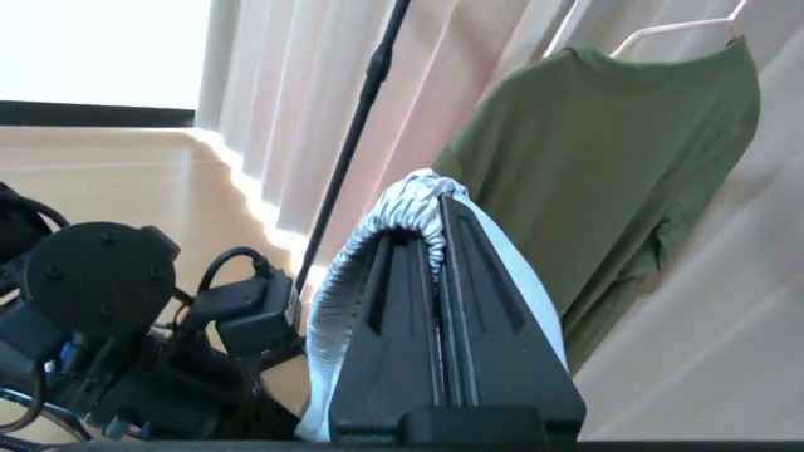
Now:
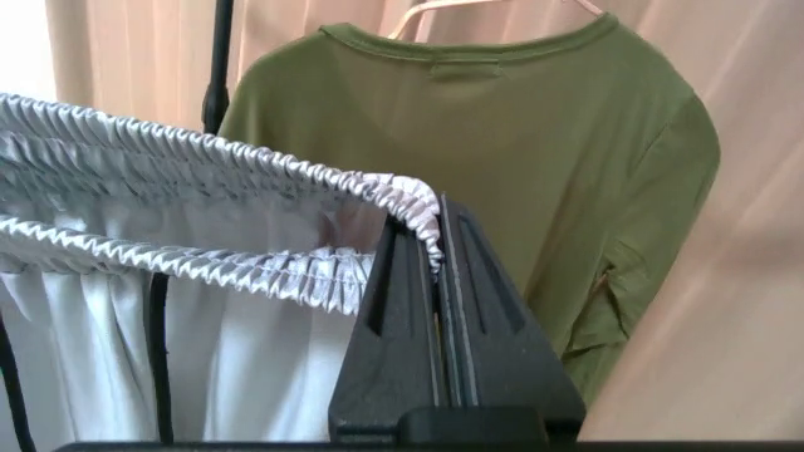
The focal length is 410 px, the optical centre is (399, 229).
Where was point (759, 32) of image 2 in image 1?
out of view
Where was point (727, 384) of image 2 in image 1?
[787, 406]
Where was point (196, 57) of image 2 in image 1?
[363, 19]
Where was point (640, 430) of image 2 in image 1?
[685, 427]
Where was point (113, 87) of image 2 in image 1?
[281, 32]
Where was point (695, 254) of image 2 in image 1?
[786, 280]
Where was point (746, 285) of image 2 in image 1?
out of view
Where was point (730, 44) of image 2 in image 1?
out of view
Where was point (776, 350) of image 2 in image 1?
out of view
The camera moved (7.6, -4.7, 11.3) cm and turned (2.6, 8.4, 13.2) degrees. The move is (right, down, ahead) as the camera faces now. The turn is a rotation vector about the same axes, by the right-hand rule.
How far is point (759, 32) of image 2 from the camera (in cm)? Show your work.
Match in image 1: out of view, so can't triangulate
Estimated depth ≈ 40.3 cm
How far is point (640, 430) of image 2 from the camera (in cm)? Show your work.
Match in image 1: (685, 427)
Lens distortion: small
With the camera's turn undone = (685, 427) rotated by (-2.6, -8.4, -13.2) degrees = (643, 371)
Parallax in y = 371 - 430 = -59 px
Pixels from centre = 371 - 229 = 142 px
Depth = (focal length * move down - pixels from centre * move ahead) / parallax = (410 * (-4.7) - 142 * 11.3) / (-59) = (-1927 - 1604.6) / (-59) = -3531.6 / (-59) = 59.9 cm
